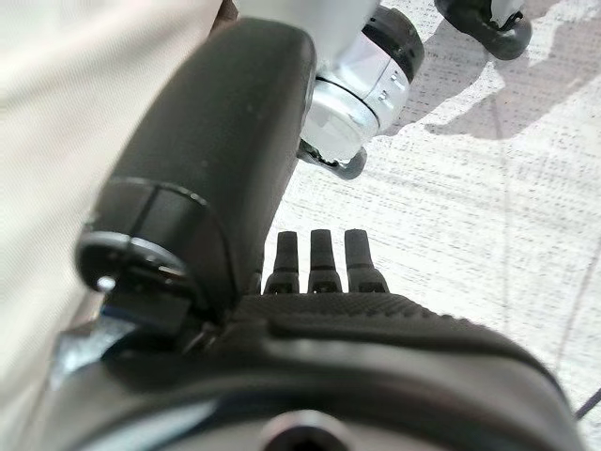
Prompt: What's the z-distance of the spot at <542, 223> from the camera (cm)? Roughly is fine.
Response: 52 cm or so.

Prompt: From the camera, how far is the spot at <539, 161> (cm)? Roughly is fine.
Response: About 52 cm from the camera.

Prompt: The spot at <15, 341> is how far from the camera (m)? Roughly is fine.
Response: The depth is 0.39 m.

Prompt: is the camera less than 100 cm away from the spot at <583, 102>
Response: yes

